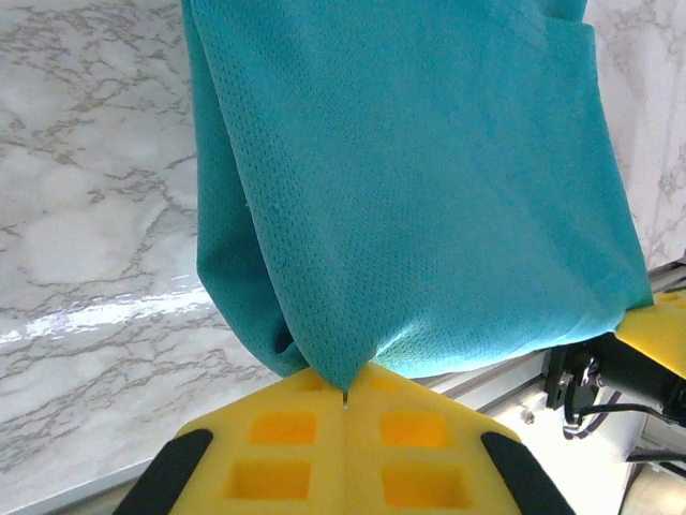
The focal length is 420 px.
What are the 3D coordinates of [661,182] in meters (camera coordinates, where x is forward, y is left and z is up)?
(0.432, -0.333, 0.076)

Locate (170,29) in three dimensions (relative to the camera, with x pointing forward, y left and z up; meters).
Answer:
(0.122, 0.050, 0.066)

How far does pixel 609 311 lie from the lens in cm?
20.7

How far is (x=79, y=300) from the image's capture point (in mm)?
125

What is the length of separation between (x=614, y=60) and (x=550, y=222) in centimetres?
18.8

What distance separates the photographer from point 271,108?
10.5cm

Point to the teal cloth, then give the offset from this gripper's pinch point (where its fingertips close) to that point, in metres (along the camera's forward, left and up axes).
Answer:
(407, 194), offset (0.041, -0.021, 0.049)

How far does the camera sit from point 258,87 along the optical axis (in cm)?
10.5

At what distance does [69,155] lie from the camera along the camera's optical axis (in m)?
0.114

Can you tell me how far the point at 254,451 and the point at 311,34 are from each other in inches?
4.60

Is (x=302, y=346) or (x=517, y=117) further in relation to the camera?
(x=517, y=117)

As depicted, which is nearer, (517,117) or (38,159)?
(38,159)

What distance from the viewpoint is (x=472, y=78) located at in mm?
180

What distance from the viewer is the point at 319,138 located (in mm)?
119

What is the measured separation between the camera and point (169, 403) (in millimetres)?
151

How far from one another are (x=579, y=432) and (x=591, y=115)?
35.5cm

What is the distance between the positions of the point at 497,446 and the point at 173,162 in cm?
11.9

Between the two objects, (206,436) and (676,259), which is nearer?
(206,436)
